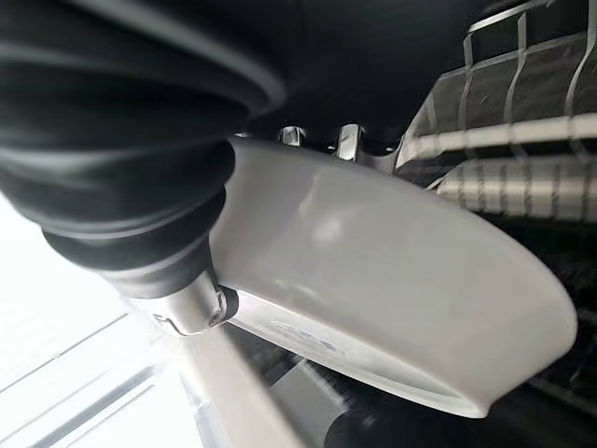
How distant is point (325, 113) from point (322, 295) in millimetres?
53

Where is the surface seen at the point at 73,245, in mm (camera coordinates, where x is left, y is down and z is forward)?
(44, 1, 62)

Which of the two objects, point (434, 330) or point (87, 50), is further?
point (434, 330)

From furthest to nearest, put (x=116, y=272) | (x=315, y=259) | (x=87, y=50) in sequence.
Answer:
1. (x=315, y=259)
2. (x=116, y=272)
3. (x=87, y=50)

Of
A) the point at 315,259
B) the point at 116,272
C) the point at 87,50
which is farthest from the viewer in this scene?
the point at 315,259

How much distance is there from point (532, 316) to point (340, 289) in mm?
58

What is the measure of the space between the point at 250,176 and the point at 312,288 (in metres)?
0.04

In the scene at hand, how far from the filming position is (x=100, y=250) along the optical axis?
0.06 meters

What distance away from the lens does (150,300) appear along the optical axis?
82 mm

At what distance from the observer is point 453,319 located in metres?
0.09

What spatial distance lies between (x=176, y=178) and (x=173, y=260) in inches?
0.89

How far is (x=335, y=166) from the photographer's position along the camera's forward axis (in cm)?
9.0

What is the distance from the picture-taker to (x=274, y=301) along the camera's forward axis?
9.4cm

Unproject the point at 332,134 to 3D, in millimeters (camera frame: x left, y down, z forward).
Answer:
(-16, -34, 96)

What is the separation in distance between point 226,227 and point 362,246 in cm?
4.5

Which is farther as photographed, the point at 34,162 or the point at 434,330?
the point at 434,330

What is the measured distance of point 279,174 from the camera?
9.5cm

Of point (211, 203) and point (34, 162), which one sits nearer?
point (34, 162)

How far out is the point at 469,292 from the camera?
0.283 ft

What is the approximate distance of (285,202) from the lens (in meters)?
0.09

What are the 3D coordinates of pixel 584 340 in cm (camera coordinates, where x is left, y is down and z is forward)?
(-23.7, 7.9, 22.9)

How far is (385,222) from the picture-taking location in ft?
0.28
